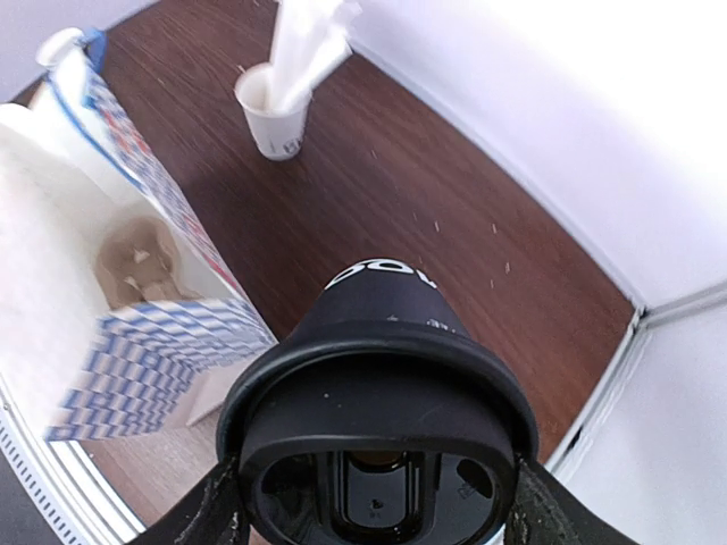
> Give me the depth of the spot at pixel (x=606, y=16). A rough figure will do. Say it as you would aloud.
thirty-one centimetres
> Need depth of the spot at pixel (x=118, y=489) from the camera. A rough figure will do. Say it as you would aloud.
thirty-four centimetres
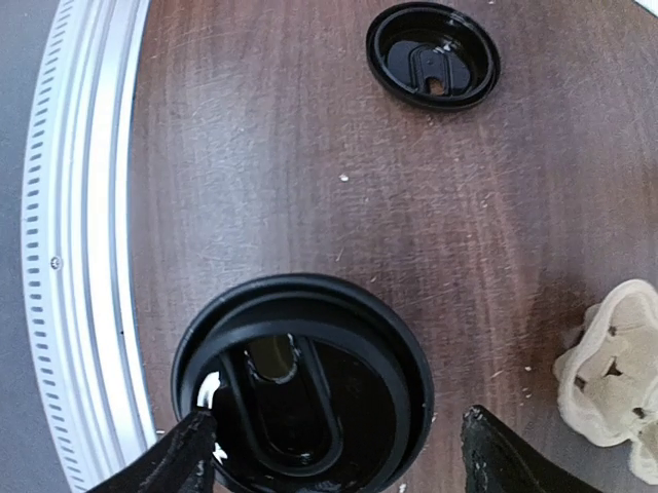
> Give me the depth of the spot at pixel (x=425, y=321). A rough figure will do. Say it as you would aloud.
twenty-one centimetres
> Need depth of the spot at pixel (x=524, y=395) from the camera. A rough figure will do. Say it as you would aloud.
twenty-one centimetres
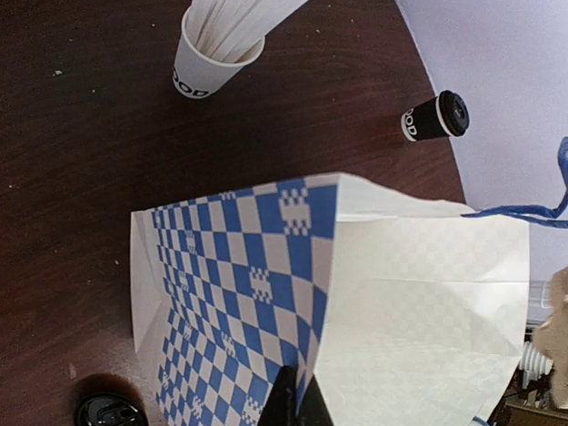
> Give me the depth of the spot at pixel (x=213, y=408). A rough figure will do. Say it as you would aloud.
thirteen centimetres
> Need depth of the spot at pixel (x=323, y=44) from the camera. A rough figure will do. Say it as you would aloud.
forty-seven centimetres
